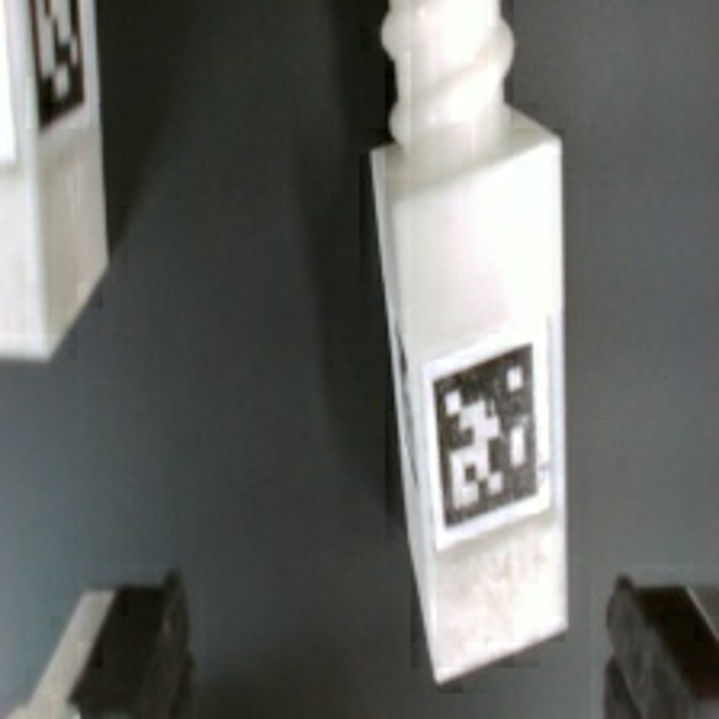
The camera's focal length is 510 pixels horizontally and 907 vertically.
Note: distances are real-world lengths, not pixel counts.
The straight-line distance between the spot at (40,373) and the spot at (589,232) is 13.2 cm.
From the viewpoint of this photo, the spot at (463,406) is 9.7 cm away.
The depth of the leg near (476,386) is 9.7 cm.
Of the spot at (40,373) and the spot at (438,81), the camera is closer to the spot at (438,81).
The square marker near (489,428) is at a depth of 9.9 cm.
